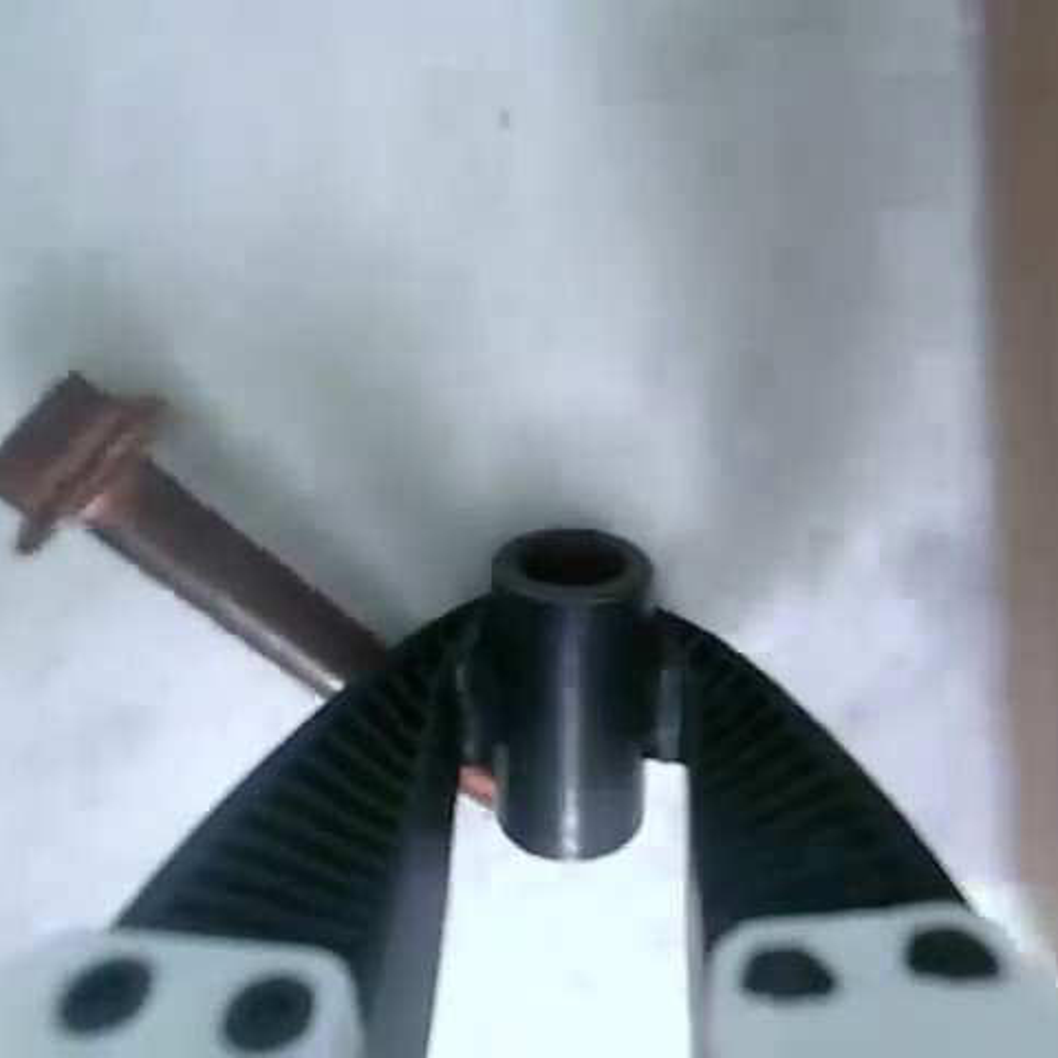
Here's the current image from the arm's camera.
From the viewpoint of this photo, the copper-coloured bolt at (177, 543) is 12.0 cm away.
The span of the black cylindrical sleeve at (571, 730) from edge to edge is 2.2 cm.
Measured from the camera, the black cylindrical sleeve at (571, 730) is 12.1 cm away.
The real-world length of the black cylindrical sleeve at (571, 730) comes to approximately 4.2 cm.
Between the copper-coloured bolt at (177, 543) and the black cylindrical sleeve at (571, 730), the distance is 5.3 cm.
